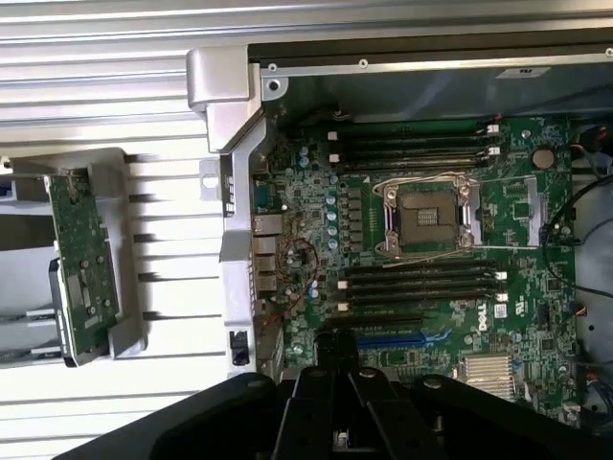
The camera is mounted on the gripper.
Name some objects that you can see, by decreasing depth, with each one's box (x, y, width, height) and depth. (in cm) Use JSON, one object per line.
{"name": "green motherboard", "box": [253, 118, 328, 308], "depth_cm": 35.7}
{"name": "silver heatsink", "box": [464, 354, 50, 46], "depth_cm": 35.5}
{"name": "black cable", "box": [542, 175, 71, 124], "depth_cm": 33.5}
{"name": "green motherboard", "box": [47, 172, 72, 194], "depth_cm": 31.2}

